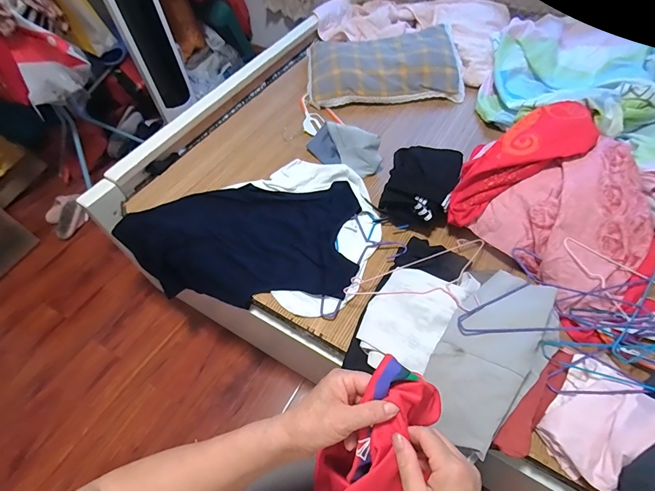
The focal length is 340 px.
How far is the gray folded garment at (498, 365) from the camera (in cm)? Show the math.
Edge pixels: (554, 287), (453, 443)
Real span ≈ 34.1 cm
Apparent span = √((554 - 453)² + (443 - 287)²) = 186 px
Depth = focal length × real span / apparent span = 340 × 34.1 / 186 = 62.3 cm
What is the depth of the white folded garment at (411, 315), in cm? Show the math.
Edge pixels: (368, 363), (480, 284)
Real span ≈ 28.5 cm
Apparent span = √((480 - 368)² + (363 - 284)²) = 137 px
Depth = focal length × real span / apparent span = 340 × 28.5 / 137 = 70.7 cm
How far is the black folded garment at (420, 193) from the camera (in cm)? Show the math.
Edge pixels: (435, 148), (410, 228)
Real span ≈ 21.8 cm
Apparent span = √((435 - 410)² + (228 - 148)²) = 84 px
Depth = focal length × real span / apparent span = 340 × 21.8 / 84 = 88.2 cm
